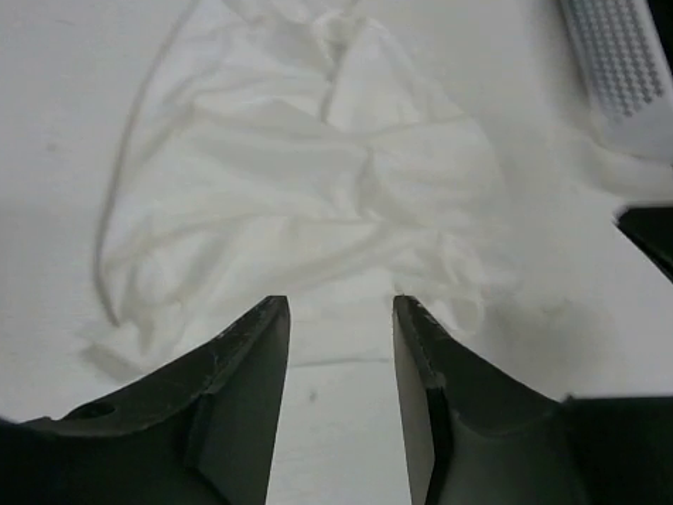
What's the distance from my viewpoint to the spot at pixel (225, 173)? 365 mm
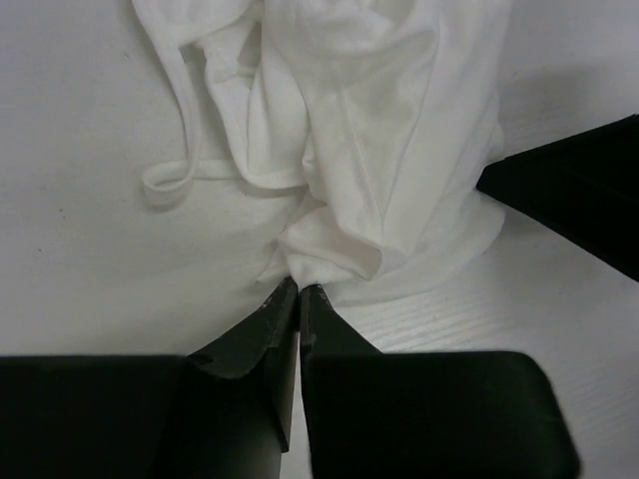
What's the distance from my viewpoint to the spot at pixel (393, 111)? 145 mm
